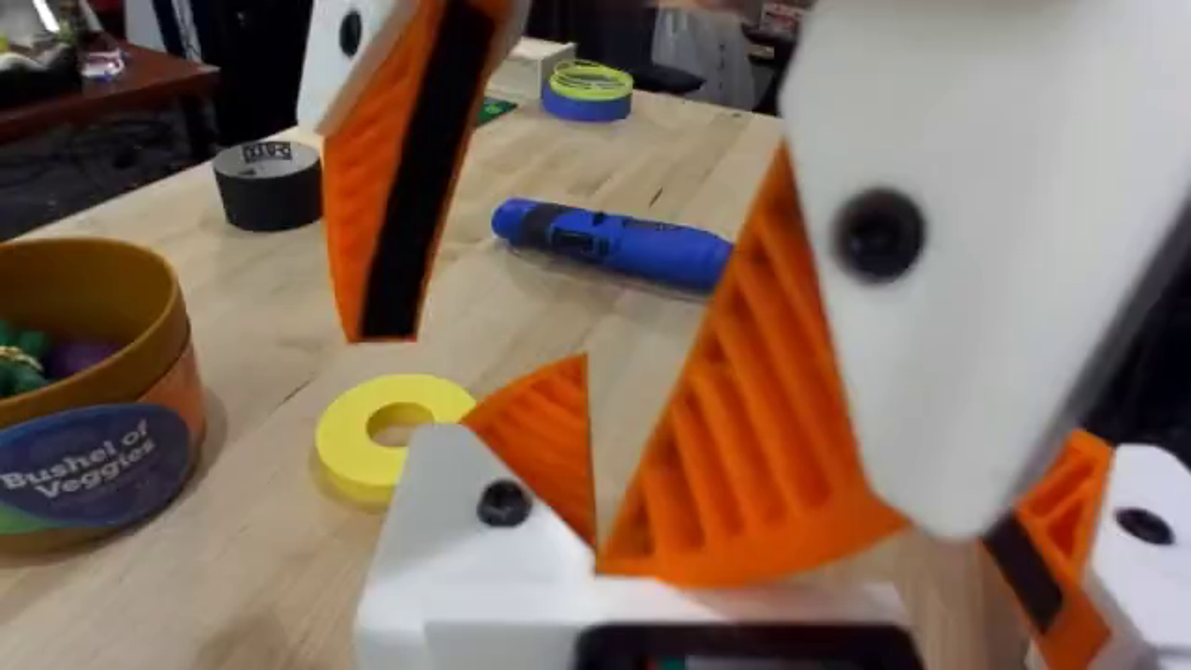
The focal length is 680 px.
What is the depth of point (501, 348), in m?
0.46
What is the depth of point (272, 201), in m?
0.56
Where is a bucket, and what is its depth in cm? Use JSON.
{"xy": [84, 410], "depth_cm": 27.4}
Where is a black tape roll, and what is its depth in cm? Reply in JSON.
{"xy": [270, 183], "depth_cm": 55.4}
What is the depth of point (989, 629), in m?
0.32
